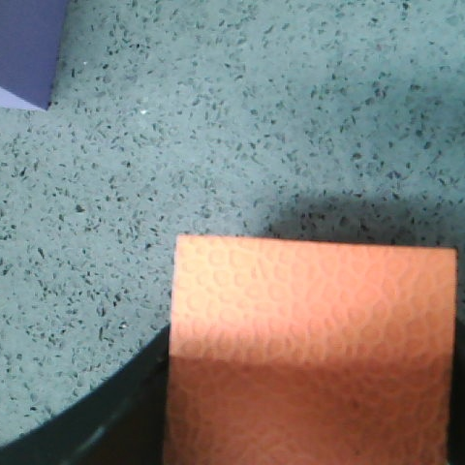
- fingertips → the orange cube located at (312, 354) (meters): 0.03
